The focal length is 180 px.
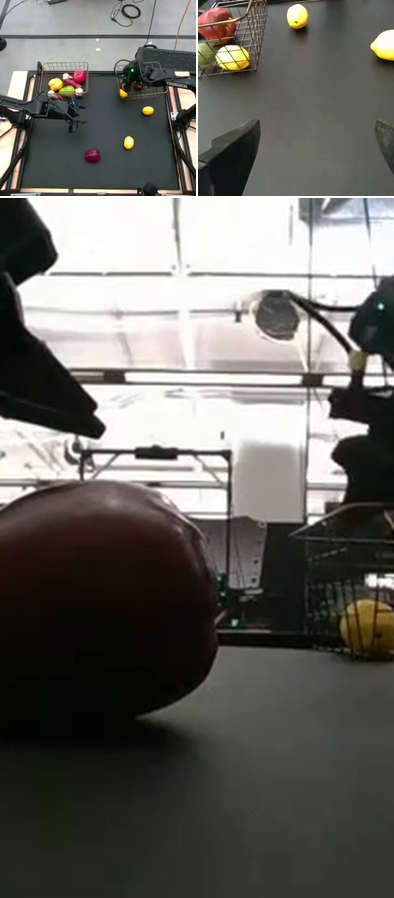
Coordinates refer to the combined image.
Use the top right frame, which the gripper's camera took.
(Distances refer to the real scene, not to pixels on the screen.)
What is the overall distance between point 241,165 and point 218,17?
0.423 m

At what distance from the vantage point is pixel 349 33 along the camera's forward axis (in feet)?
1.312

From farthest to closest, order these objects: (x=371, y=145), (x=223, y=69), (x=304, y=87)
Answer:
(x=223, y=69)
(x=304, y=87)
(x=371, y=145)

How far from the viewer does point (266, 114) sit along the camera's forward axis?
0.995 feet

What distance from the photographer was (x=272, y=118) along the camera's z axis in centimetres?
29.5

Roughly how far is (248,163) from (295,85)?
24.9cm

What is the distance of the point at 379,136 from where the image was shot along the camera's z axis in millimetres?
97

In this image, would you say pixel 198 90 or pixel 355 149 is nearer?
pixel 355 149

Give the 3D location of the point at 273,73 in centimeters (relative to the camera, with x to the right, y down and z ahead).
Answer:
(-4.6, -4.9, 36.2)

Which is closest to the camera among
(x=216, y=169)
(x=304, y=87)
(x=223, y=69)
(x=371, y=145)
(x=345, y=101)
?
(x=216, y=169)

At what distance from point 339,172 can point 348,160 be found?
0.070 feet

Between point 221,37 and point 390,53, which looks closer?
point 390,53

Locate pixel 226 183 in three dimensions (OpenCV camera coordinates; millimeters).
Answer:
(-28, 34, 70)

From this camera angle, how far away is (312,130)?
27.0 cm

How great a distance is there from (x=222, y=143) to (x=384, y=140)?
0.261 ft

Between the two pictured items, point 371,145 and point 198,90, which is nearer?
point 371,145

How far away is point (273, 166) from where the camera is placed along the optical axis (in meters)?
0.247

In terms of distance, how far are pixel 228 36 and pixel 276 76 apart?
18.0 cm

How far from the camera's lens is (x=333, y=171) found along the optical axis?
229mm

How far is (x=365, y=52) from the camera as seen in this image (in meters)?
0.355

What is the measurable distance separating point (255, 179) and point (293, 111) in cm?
11.8

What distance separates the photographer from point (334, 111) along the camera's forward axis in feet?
0.930

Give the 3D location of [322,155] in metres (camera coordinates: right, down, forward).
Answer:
(0.037, 0.080, 0.245)
